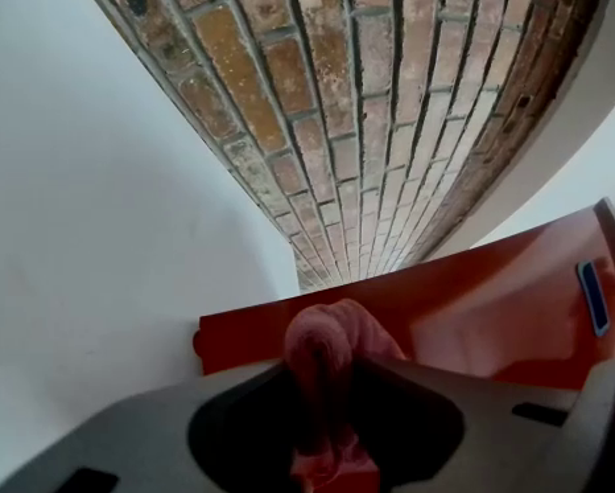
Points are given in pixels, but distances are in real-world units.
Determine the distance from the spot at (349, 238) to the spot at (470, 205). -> 49.4 cm
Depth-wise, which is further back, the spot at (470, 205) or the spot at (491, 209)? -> the spot at (470, 205)
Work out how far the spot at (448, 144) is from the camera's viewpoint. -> 35.3 cm
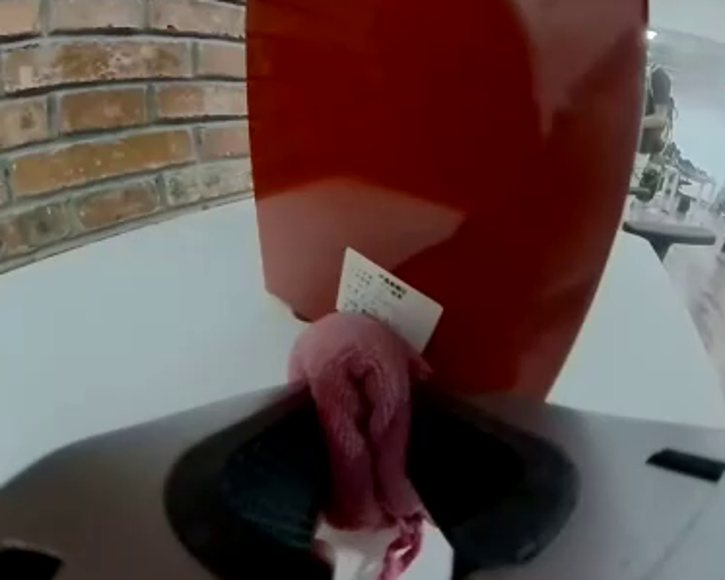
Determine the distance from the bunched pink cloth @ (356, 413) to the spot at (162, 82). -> 42.1 cm
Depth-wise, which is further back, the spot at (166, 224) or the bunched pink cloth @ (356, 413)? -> the spot at (166, 224)
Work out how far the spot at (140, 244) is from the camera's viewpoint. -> 29.3 cm
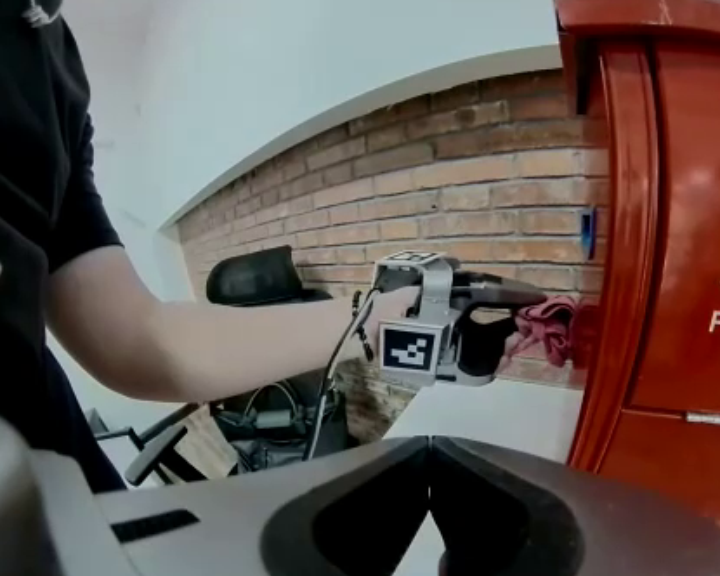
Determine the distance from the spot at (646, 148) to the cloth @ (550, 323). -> 18.0 cm
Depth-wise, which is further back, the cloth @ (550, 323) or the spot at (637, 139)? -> the cloth @ (550, 323)
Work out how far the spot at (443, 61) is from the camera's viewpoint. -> 34.7 cm
